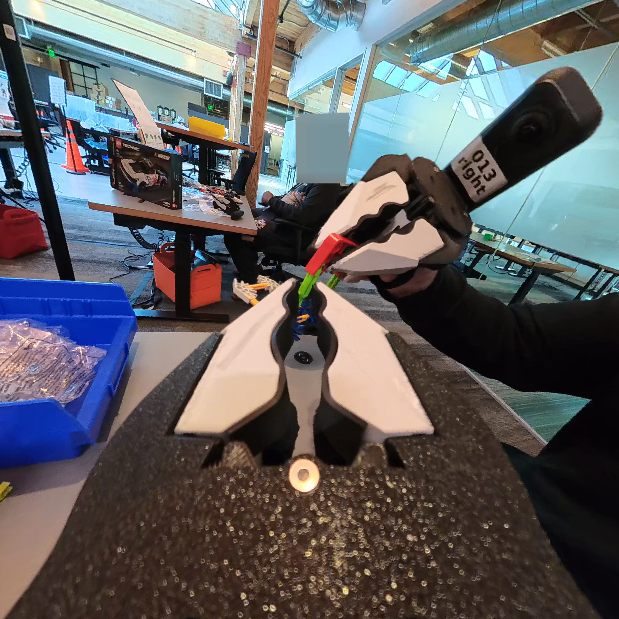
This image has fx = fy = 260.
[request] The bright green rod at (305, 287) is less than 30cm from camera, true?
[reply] Yes
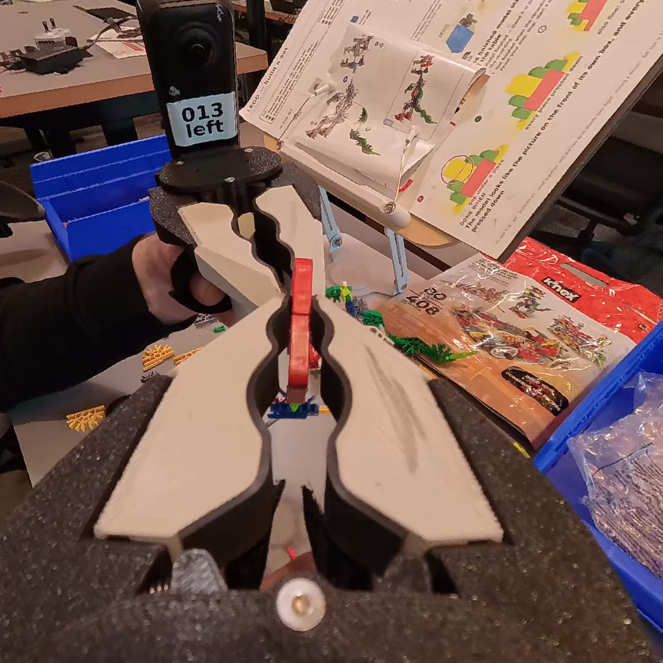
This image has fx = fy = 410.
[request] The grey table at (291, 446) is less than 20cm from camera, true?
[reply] No
